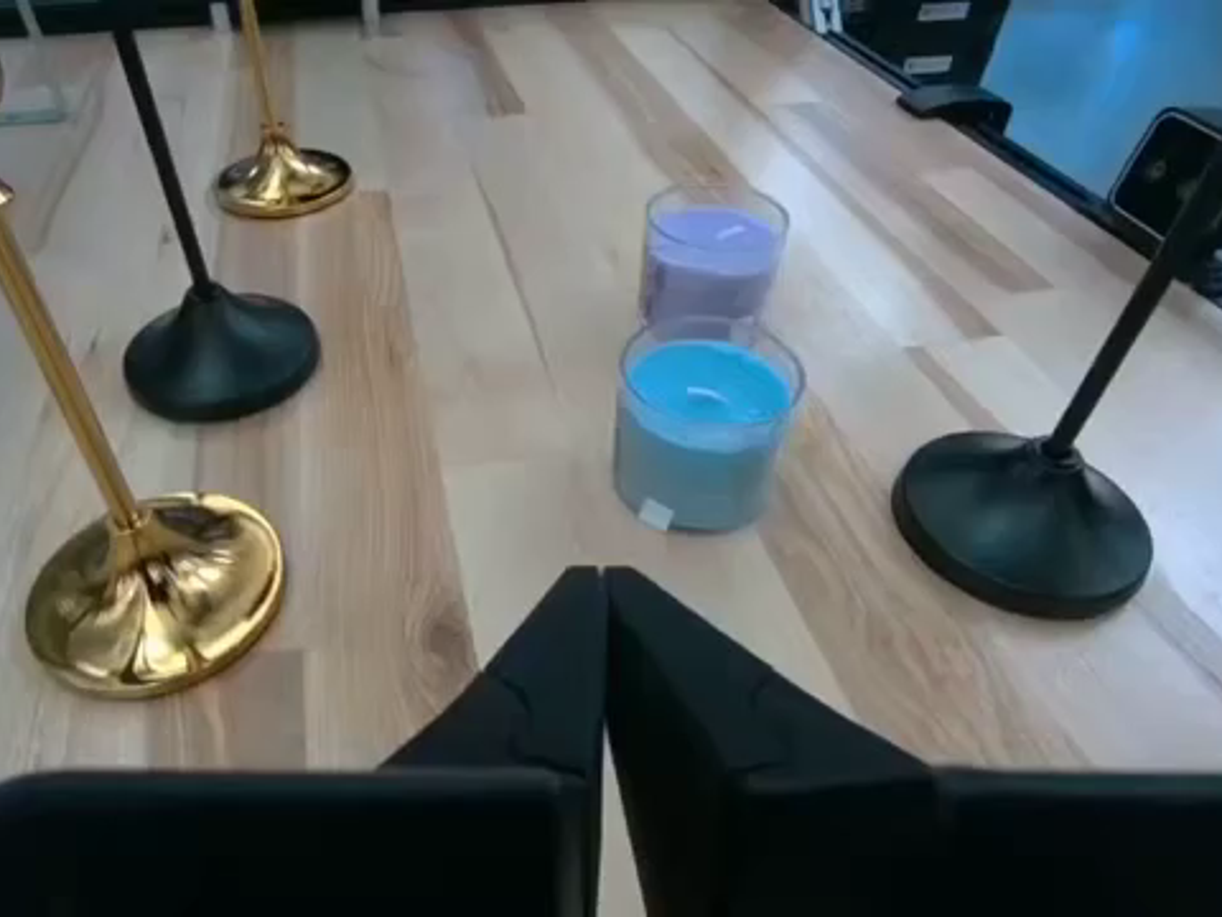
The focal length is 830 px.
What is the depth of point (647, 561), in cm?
24.2
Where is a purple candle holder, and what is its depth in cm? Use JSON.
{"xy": [714, 238], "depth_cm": 30.5}
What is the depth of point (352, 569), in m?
0.24
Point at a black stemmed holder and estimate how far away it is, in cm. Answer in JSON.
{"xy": [1024, 526], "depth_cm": 23.5}
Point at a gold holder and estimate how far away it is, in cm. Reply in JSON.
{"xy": [154, 599], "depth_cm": 21.7}
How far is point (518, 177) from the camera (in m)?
0.42
